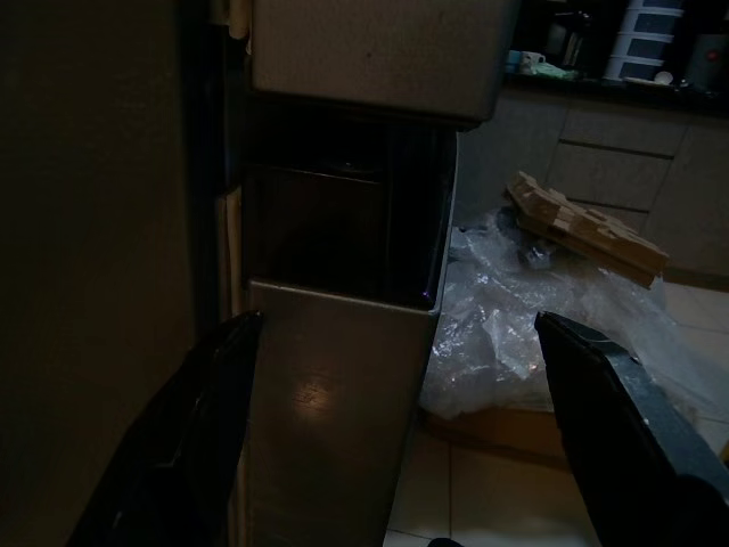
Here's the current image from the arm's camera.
How far into the scene is pixel (431, 56), counting from the camera? In inches, please. A rough figure will do. 3
How far into the scene is pixel (478, 333), counting from the camera? In inches, please. A rough figure will do. 35
How far into the scene is pixel (404, 422), counting from the camera? In inches, please. A rough figure will do. 5
How far into the scene is pixel (104, 155), counting from the camera? In inches, please. A rough figure will do. 4
